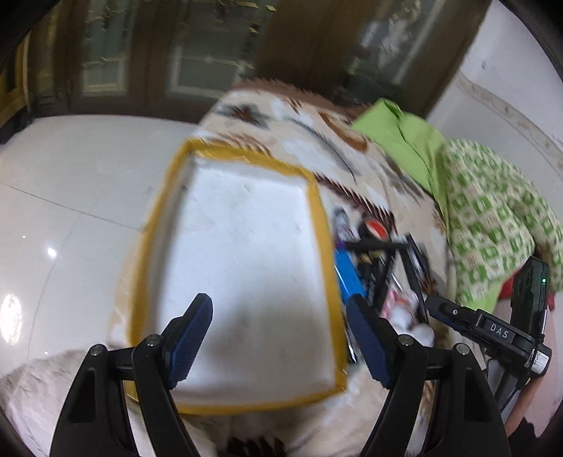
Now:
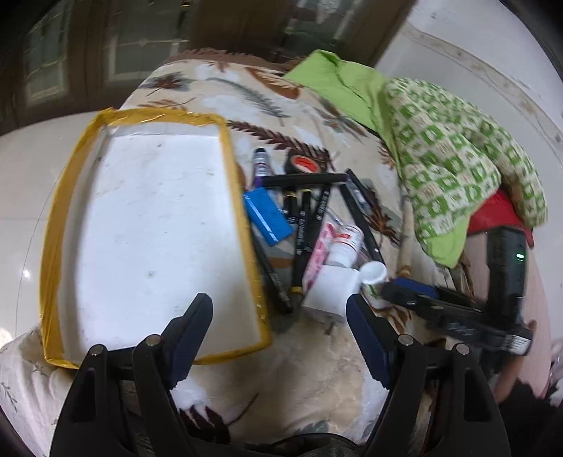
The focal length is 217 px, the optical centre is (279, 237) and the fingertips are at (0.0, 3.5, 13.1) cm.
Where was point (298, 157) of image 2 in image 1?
[371, 220]
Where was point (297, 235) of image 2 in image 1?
[367, 296]
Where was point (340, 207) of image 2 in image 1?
[400, 272]
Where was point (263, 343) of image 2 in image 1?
[337, 388]
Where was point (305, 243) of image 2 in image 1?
[374, 305]
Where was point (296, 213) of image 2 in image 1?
[367, 276]
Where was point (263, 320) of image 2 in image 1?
[344, 372]
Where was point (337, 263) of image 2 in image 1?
[397, 324]
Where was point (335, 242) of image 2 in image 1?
[397, 305]
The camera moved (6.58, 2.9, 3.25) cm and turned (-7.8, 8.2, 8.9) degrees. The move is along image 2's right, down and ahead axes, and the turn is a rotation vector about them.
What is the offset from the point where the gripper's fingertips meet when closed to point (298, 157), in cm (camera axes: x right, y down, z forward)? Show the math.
Match in image 1: (371, 220)
Lens distortion: too large to triangulate
Depth ≈ 31.9 cm
Right of the camera ≈ 2.9 cm
Down from the camera ≈ -12.4 cm
Offset = (right, down, depth) − fingertips = (2.9, -12.4, 31.9) − (0.0, 3.5, 13.1) = (2.9, -15.9, 18.8) cm
Between the fingers? no
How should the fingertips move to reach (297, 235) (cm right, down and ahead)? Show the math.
Match in image 1: (367, 296)
Lens distortion: too large to triangulate
Depth ≈ 24.8 cm
Right of the camera = (x − centre x) × depth / focal length = (297 − 279) × 24.8 / 217 = 2.1 cm
Down from the camera = (y − centre y) × depth / focal length = (235 − 237) × 24.8 / 217 = -0.2 cm
Offset = (right, down, depth) − fingertips = (2.1, -0.2, 24.8) − (0.0, 3.5, 13.1) = (2.1, -3.7, 11.7) cm
Between the fingers? no
